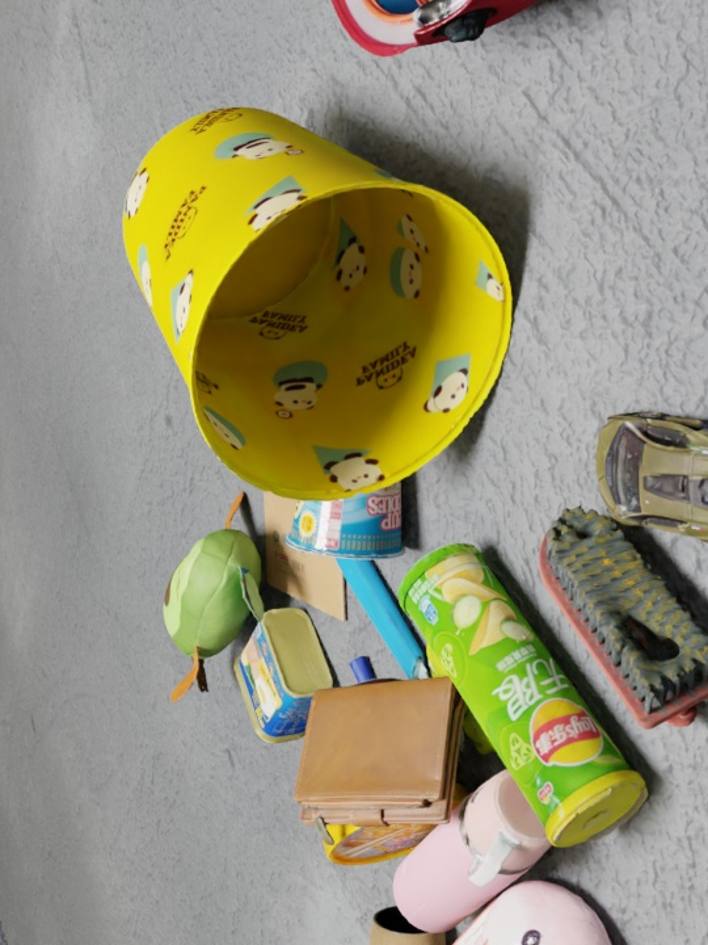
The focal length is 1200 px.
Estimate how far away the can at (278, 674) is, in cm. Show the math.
Edge pixels: (264, 613), (305, 730)
Real size parallel to the image plane ≈ 11.8 cm
Size in the image = √((305 - 264)² + (730 - 613)²) = 124 px
Depth = focal length × real size / size in the image = 1200 × 11.8 / 124 = 114.2 cm
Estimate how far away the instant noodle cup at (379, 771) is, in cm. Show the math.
Edge pixels: (379, 680), (379, 862)
Real size parallel to the image plane ≈ 14.5 cm
Size in the image = 862 - 680 = 182 px
Depth = focal length × real size / size in the image = 1200 × 14.5 / 182 = 95.6 cm
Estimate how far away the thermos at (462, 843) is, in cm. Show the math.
Edge pixels: (406, 919), (529, 804)
Real size parallel to the image plane ≈ 12.3 cm
Size in the image = √((529 - 406)² + (919 - 804)²) = 168 px
Depth = focal length × real size / size in the image = 1200 × 12.3 / 168 = 87.9 cm
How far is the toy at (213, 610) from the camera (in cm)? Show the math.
Edge pixels: (243, 492), (170, 699)
Real size parallel to the image plane ≈ 21.9 cm
Size in the image = √((243 - 170)² + (699 - 492)²) = 219 px
Depth = focal length × real size / size in the image = 1200 × 21.9 / 219 = 120.0 cm
